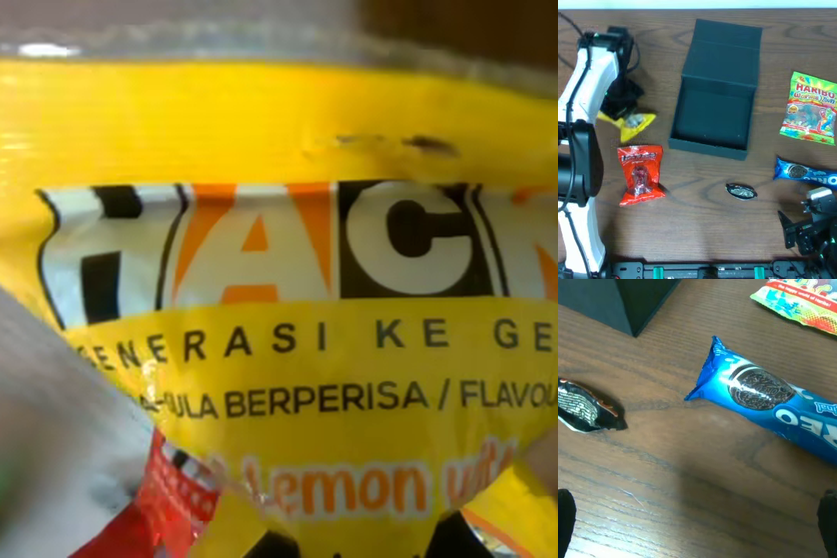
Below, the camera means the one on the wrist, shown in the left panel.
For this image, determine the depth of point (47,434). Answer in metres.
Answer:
roughly 0.238 m
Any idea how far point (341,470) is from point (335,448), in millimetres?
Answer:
roughly 3 mm
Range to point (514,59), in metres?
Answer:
roughly 0.115 m
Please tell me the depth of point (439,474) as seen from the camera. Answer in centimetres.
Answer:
roughly 6.2 cm
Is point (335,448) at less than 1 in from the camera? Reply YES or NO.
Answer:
NO
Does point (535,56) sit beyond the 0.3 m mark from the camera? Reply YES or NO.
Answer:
NO
